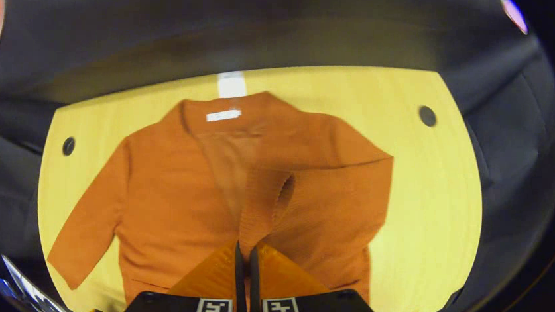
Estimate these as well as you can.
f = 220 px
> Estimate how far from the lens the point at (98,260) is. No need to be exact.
Roughly 10 inches.
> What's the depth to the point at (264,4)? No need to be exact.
Roughly 8 inches.
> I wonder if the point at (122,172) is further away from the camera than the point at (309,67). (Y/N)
N.
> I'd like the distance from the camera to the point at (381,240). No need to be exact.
Roughly 13 inches.
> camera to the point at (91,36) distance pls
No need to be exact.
Roughly 6 inches.
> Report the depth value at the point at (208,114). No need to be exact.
Roughly 15 inches.
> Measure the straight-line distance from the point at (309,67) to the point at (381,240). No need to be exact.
Roughly 17 inches.
